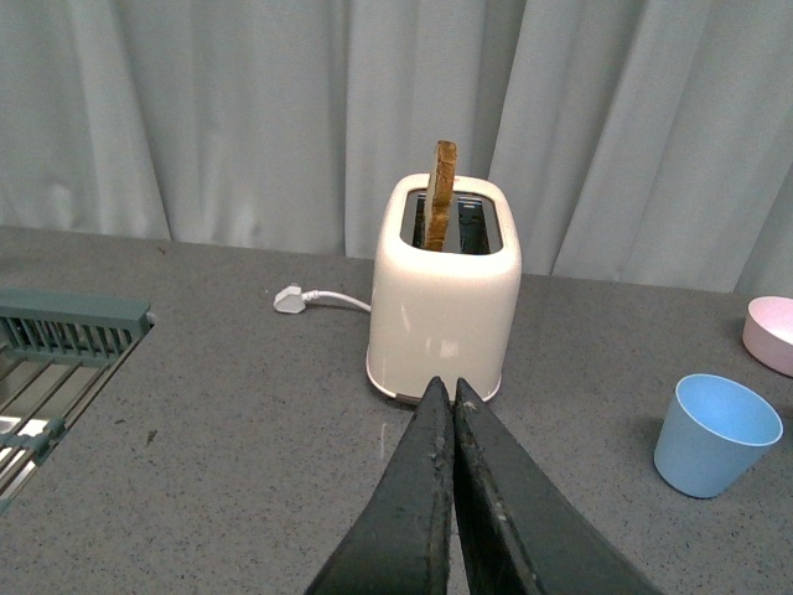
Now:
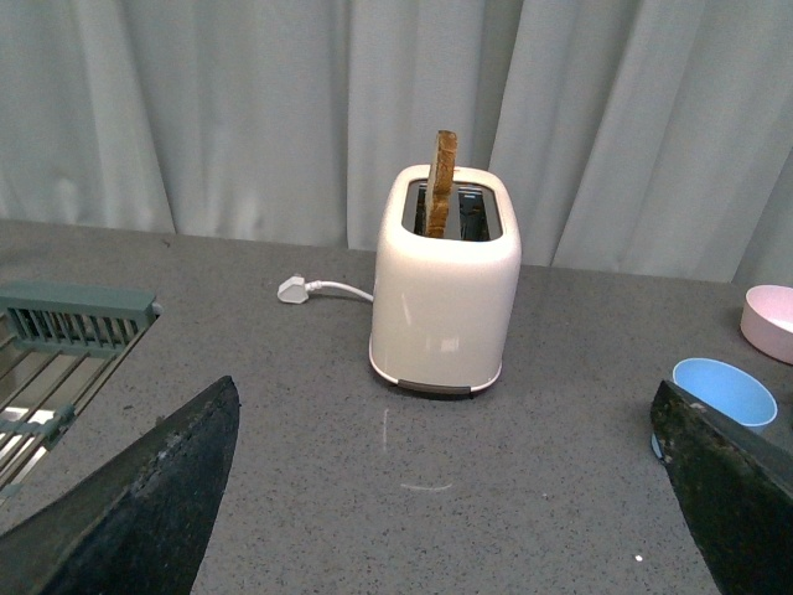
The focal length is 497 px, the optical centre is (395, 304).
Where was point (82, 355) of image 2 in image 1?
[75, 364]
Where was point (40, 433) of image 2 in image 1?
[29, 447]
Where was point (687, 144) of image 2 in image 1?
[689, 153]
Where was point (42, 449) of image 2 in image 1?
[31, 464]
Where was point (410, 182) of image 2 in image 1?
[409, 192]
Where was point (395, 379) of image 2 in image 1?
[393, 393]
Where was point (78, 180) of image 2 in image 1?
[73, 185]
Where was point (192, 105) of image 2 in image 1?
[188, 111]
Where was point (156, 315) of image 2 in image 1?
[151, 325]
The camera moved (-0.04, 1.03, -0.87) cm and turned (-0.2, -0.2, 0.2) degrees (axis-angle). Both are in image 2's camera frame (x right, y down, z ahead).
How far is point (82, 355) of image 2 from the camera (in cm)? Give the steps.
Match in image 1: (75, 364)
Lens distortion: small
With the camera's turn undone = (75, 364) rotated by (0.2, 0.2, -0.2) degrees = (78, 363)
Shift in y = 363 - 355 = 8 px, too small to triangulate
Estimated depth ≈ 59.1 cm
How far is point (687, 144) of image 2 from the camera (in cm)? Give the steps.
Match in image 1: (689, 153)
Lens distortion: small
With the camera's turn undone = (689, 153) rotated by (0.2, 0.2, -0.2) degrees = (691, 150)
Shift in y = 150 - 144 = 6 px, too small to triangulate
Estimated depth ≈ 61.9 cm
